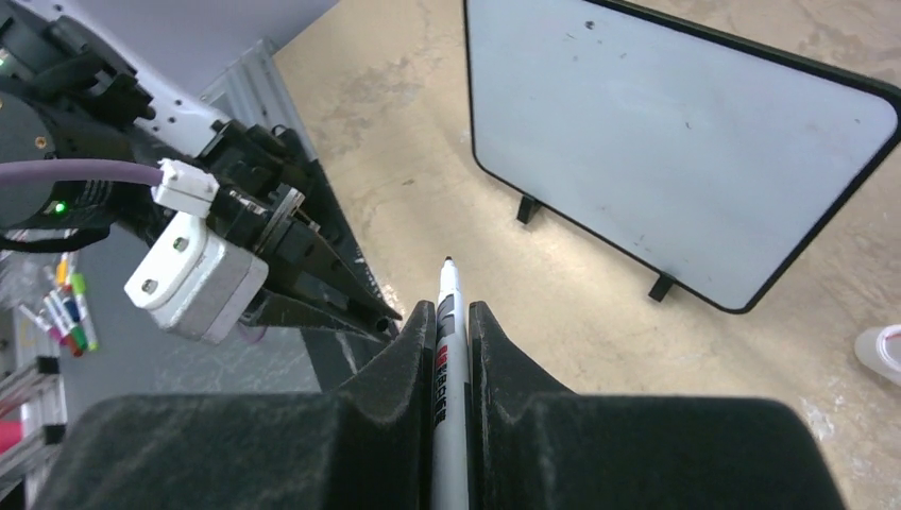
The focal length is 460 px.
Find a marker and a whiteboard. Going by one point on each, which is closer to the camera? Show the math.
Marker: pixel (452, 398), depth ≈ 10.4 cm
Whiteboard: pixel (699, 142), depth ≈ 30.3 cm
Compare the depths: 10.4 < 30.3
Answer: marker
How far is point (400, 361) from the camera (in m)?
0.109
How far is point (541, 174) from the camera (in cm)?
43.9
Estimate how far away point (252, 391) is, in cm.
55.0
